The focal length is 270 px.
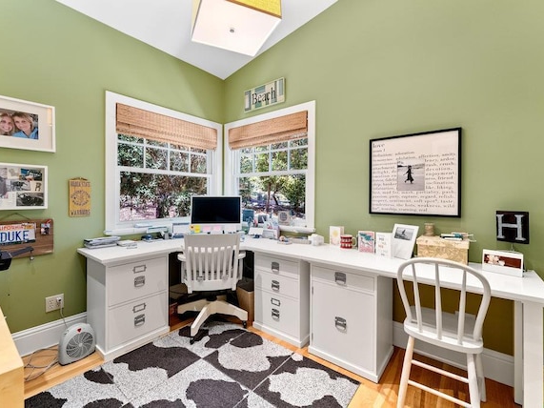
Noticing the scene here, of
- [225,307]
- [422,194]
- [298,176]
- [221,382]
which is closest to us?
[221,382]

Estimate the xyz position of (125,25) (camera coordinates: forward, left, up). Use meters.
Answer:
(2.47, 1.33, 1.62)

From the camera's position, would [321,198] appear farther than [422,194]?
Yes

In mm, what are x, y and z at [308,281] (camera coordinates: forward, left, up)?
(2265, -301, -642)

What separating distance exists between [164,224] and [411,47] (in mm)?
2807

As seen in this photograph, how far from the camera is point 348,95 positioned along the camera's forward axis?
246 cm

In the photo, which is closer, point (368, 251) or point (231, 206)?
point (368, 251)

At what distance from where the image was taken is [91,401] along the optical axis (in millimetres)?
1600

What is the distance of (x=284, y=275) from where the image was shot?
229 cm

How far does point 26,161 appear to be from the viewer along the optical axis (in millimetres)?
2040

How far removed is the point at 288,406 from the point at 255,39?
8.41ft

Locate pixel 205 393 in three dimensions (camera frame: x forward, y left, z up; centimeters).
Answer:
(168, 41, -116)

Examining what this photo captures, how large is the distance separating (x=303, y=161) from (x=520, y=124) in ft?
5.55

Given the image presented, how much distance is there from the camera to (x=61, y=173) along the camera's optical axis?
221cm

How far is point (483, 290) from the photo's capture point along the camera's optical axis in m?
1.36

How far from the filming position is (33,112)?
2.06m

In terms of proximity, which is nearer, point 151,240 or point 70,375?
point 70,375

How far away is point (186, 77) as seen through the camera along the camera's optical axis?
307 cm

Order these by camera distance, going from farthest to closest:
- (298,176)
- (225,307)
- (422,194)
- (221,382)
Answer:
(298,176) → (225,307) → (422,194) → (221,382)

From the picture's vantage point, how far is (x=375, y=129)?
2.32 metres

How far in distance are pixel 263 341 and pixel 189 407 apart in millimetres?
800

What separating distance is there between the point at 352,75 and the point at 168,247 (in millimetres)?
2216

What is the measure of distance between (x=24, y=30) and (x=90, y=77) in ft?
1.54
